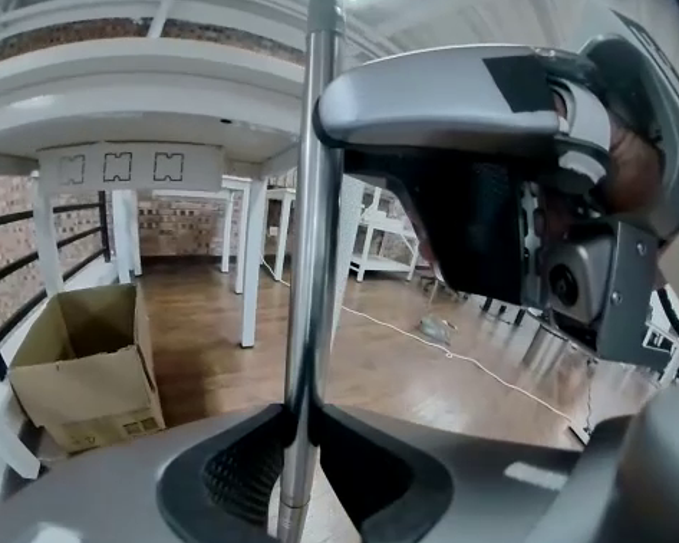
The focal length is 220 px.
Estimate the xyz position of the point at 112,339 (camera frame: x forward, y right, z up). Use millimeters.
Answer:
(424, -696, -188)

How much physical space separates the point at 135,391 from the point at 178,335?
45.9 cm

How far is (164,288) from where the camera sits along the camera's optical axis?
37.88 inches

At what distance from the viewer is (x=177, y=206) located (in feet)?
4.165

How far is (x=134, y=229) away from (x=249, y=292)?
3.256 feet

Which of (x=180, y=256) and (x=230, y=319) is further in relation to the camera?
(x=180, y=256)

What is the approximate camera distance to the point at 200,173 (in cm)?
41.4

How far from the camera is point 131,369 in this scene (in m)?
0.242

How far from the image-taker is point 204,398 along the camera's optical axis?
44.1 cm

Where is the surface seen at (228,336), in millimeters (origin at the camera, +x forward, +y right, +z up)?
(740, -426, -249)

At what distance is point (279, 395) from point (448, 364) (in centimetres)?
75.9

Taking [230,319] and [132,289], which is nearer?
[132,289]

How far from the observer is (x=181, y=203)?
1287 mm

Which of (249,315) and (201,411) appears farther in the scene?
(249,315)

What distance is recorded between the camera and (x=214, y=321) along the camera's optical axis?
31.90 inches

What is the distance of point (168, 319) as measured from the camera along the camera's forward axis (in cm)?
71.7

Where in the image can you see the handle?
[312,200]

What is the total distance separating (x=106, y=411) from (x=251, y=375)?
417 mm
